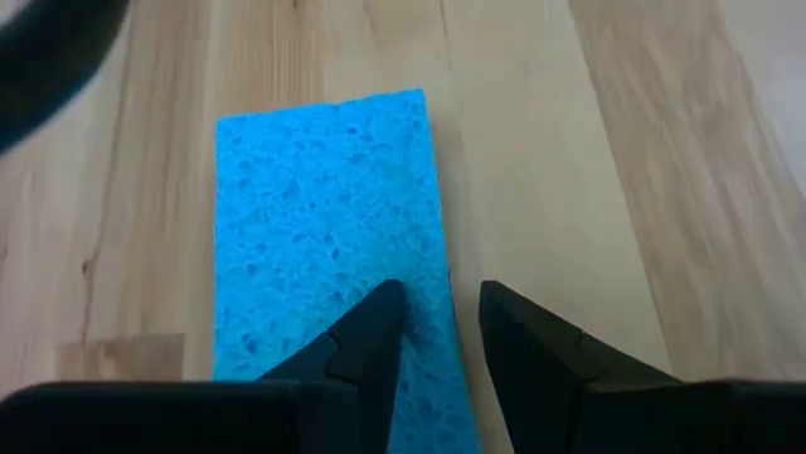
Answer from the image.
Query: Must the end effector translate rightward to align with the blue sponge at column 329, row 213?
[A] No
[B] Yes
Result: [A] No
